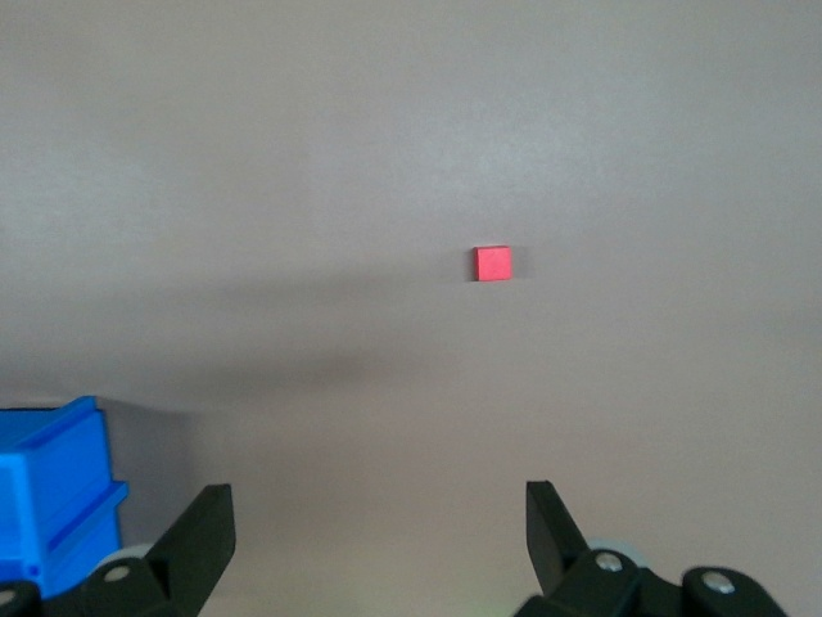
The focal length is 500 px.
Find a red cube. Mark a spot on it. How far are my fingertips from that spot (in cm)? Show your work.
Where the fingertips would meet: pixel (381, 491), depth ≈ 16.4 cm
Red cube: pixel (492, 257), depth ≈ 55.9 cm
Forward = object depth - fingertip depth = 55.9 - 16.4 = 39.5 cm
Right of the fingertips ≈ 9.9 cm
Down from the fingertips ≈ -11.9 cm
Total distance = √(forward² + right² + down²) = √(39.5² + 9.9² + (-11.9)²) = 42.4 cm
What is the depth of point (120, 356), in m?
0.606
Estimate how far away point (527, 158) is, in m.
0.553
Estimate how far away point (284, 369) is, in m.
0.606
